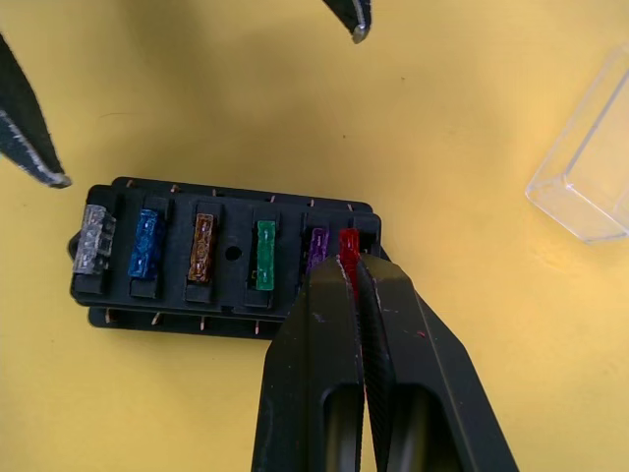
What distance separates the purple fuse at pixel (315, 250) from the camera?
About 12.3 cm.
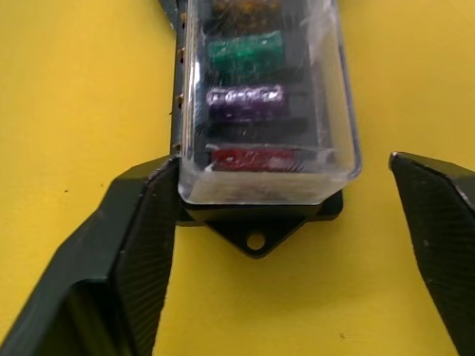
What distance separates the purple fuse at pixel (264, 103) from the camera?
About 9.2 cm.
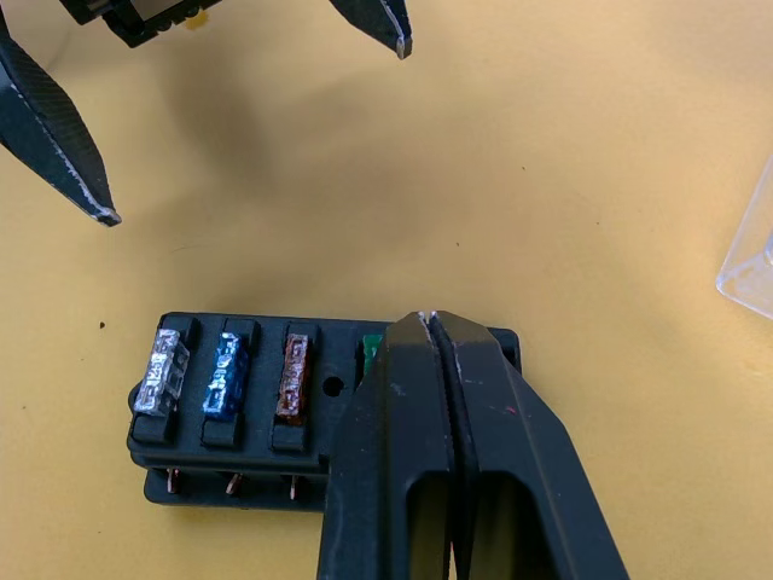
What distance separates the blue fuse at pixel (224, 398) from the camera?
About 10.9 cm.
